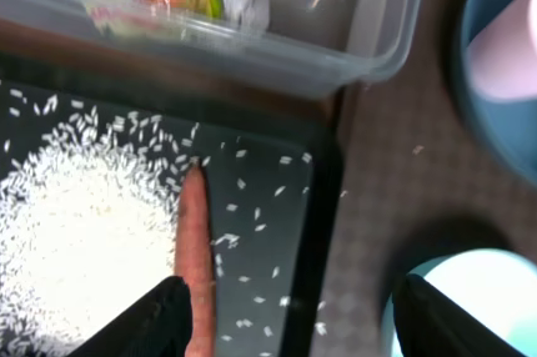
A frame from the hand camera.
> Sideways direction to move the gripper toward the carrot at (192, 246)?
left
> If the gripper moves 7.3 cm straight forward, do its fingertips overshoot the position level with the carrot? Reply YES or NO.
NO
